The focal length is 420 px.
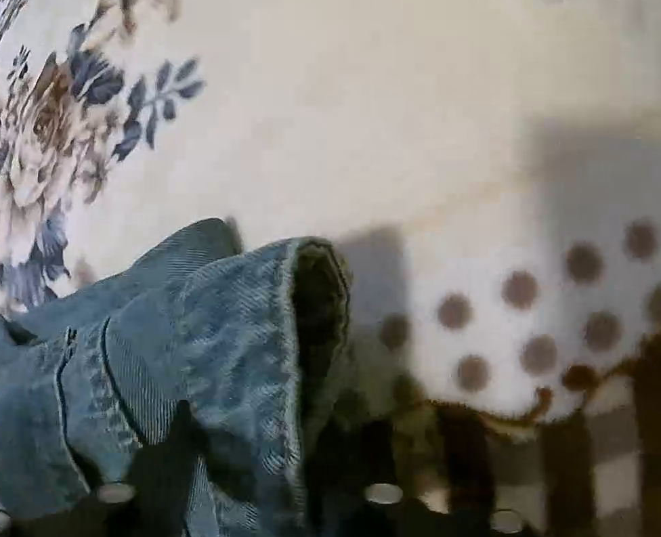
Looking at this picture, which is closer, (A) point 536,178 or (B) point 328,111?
(A) point 536,178

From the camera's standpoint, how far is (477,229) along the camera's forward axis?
12.4cm

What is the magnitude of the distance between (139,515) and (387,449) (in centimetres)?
8.6

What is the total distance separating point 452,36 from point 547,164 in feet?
0.195

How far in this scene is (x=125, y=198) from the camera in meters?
0.211

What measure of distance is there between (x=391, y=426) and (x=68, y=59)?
0.393 m

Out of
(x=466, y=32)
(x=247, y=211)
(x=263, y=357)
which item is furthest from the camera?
(x=247, y=211)

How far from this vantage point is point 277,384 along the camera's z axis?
3.72 inches

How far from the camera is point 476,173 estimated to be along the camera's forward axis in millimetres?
126

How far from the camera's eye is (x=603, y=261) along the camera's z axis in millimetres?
104

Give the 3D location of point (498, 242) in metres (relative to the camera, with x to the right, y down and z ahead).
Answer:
(0.052, -0.009, 0.120)

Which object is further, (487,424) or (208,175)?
(208,175)

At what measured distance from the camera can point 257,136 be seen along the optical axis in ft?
0.561

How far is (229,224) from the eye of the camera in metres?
0.172

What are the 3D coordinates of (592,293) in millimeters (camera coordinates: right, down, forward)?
(78, 5, 105)

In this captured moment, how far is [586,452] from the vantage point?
0.098 meters

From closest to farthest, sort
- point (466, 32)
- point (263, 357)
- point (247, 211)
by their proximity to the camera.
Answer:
point (263, 357), point (466, 32), point (247, 211)

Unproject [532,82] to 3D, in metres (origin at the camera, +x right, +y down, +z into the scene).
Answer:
(0.070, -0.062, 0.118)

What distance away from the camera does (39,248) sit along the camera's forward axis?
26.1 centimetres

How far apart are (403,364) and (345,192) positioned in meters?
0.063

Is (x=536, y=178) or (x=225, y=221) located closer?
(x=536, y=178)

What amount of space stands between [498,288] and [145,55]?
9.62 inches

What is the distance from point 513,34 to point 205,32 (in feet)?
0.530
